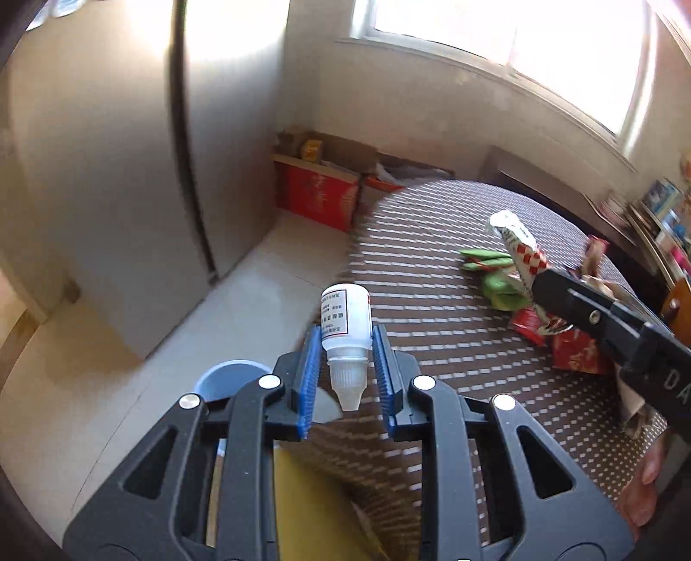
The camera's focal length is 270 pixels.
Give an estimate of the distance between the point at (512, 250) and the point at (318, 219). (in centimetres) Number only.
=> 133.9
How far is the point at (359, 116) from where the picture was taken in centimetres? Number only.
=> 118.4
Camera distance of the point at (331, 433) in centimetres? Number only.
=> 17.5
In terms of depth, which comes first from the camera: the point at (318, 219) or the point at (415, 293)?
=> point at (415, 293)
